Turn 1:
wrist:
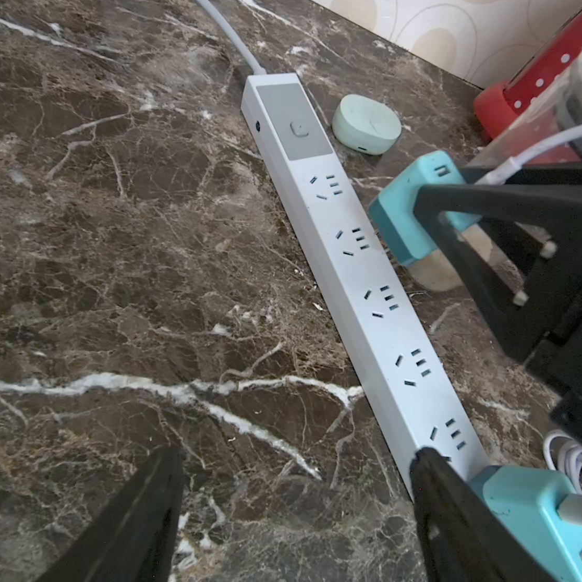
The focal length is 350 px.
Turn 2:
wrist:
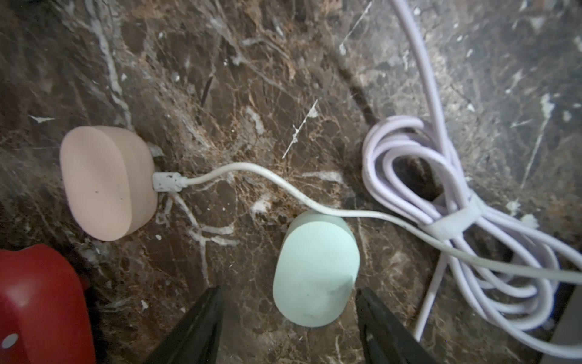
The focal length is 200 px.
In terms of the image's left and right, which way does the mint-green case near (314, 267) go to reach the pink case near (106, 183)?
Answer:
left
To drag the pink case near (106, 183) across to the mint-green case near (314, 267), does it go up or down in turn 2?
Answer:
down
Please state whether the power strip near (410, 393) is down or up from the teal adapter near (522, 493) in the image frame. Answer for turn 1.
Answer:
up
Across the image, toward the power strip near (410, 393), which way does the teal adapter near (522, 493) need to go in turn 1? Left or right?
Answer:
left
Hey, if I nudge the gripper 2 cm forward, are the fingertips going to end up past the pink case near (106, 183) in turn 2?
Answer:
no
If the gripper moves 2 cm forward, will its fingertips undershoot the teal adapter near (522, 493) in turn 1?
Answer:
yes
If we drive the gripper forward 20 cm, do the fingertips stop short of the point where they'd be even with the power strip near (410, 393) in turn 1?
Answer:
no
